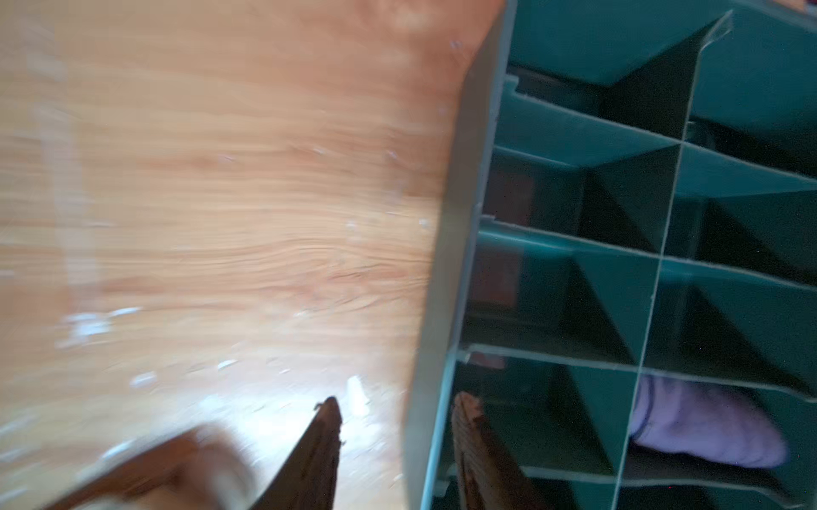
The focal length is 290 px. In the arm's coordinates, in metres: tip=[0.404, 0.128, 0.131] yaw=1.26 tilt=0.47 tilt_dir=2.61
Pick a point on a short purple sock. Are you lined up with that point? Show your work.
Short purple sock: at (707, 427)
Going straight down, the gripper lands at: (379, 320)
Offset right in the image ≈ 0.192 m
Offset up in the image ≈ -0.052 m
Image right, in the arm's axes = (cos(yaw), sin(yaw)) = (cos(1.26), sin(1.26)) = (0.306, 0.952)
Image up, in the arm's axes = (-sin(yaw), cos(yaw)) = (-0.952, 0.306)
Move = offset right * image right + offset up * image up = 0.192 * (0.306, 0.952) + (-0.052) * (-0.952, 0.306) = (0.108, 0.167) m
Target = tip + move = (0.404, 0.128) + (0.108, 0.167) = (0.512, 0.295) m
Length of the move = sqrt(0.108^2 + 0.167^2) = 0.199 m
Lined up (within 0.02 m)? 0.199 >= 0.02, so no
